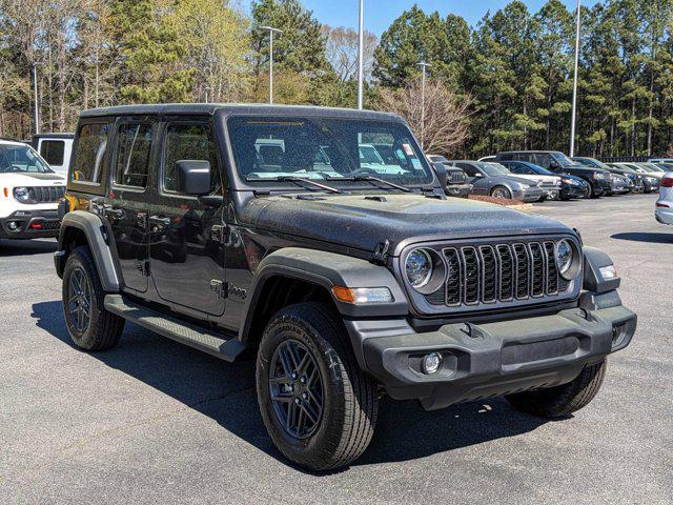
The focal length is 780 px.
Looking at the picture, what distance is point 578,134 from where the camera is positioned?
78.4 metres

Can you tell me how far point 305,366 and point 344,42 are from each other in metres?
77.0

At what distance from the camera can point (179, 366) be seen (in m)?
6.11

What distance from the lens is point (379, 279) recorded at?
376cm

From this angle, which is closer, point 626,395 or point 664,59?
point 626,395

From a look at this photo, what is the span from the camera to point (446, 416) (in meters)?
5.01

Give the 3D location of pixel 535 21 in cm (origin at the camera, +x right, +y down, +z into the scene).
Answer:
(1879, -2176, 7388)

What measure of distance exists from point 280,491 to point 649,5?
76475 millimetres

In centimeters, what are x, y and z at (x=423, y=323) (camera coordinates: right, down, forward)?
(42, 35, 383)

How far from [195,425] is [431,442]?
1441 mm

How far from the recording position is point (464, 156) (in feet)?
260

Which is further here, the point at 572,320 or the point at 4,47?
the point at 4,47

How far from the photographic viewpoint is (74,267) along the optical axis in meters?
6.50

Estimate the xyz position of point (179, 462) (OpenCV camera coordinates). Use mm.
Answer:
(-846, 1129, 4215)

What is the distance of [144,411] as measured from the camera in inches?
199

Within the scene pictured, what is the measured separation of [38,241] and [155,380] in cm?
1001

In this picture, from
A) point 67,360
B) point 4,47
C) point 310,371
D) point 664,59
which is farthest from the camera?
point 664,59

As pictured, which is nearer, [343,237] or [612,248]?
[343,237]

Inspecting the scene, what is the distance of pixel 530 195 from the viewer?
26375 mm

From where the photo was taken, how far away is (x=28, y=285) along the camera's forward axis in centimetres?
967

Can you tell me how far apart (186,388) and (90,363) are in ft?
3.60

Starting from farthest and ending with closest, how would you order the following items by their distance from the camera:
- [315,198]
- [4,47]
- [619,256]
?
1. [4,47]
2. [619,256]
3. [315,198]

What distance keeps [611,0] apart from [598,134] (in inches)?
507
